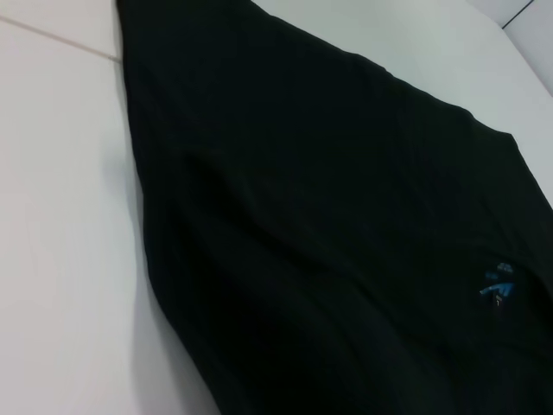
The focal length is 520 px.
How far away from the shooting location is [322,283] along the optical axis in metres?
0.28

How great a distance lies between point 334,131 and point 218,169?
146 mm

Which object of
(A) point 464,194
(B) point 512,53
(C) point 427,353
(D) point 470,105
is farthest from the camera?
(B) point 512,53

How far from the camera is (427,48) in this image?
68.4cm

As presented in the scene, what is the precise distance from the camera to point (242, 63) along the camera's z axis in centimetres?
37.5

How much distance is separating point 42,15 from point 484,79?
648 mm

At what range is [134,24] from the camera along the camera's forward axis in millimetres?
331

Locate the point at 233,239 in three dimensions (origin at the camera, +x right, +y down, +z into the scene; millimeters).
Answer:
(-19, 14, 264)

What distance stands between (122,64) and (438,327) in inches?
9.77

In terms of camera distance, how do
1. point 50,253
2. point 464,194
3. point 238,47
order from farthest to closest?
1. point 464,194
2. point 238,47
3. point 50,253

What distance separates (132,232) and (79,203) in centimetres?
2.6

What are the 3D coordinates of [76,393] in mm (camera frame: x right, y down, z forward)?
(-68, 64, 186)

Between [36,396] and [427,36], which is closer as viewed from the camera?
[36,396]

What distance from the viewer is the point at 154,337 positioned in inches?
8.51

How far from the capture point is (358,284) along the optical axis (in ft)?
1.00

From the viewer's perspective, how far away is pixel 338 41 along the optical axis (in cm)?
52.2

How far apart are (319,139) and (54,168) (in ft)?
0.65

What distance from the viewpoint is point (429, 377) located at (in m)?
0.30

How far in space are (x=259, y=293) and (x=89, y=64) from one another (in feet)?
0.51

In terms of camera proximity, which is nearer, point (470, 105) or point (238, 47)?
point (238, 47)

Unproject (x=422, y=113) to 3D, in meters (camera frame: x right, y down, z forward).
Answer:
(0.151, -0.097, 0.526)

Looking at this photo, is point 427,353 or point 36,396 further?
point 427,353

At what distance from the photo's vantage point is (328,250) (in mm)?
307
